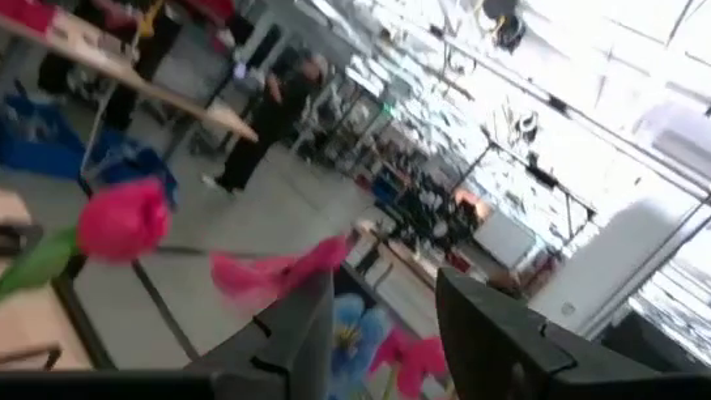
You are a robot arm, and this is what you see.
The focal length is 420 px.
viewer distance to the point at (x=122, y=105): 2.93 metres
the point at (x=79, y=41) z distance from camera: 2.09 metres
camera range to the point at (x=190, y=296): 2.36 metres
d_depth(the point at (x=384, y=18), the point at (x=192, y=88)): 2.30 metres
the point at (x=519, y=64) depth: 4.13 metres
